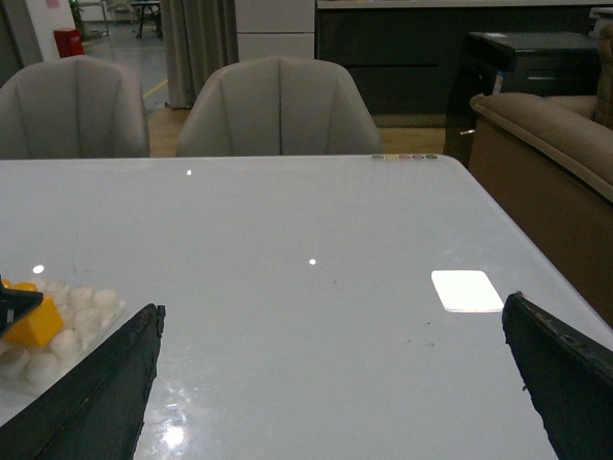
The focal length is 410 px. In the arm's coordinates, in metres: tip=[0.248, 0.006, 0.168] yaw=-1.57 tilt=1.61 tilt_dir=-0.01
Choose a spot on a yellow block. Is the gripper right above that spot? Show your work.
Yellow block: pixel (37, 327)
Going straight down, the gripper lands: below the image
Error right in the image: about -0.238 m
Error up in the image: about 0.207 m
Image right, in the arm's axes = (cos(yaw), sin(yaw)) = (cos(-1.57), sin(-1.57)) = (0.001, -1.000)
Image up, in the arm's axes = (-sin(yaw), cos(yaw)) = (1.000, 0.001)
Move = error right * image right + error up * image up = -0.238 * (0.001, -1.000) + 0.207 * (1.000, 0.001) = (0.207, 0.238) m
Target = tip + move = (0.248, 0.006) + (0.207, 0.238) = (0.455, 0.244) m
Distance to move = sqrt(0.207^2 + 0.238^2) = 0.315 m
Lined up (within 0.02 m)? 0.315 >= 0.02, so no
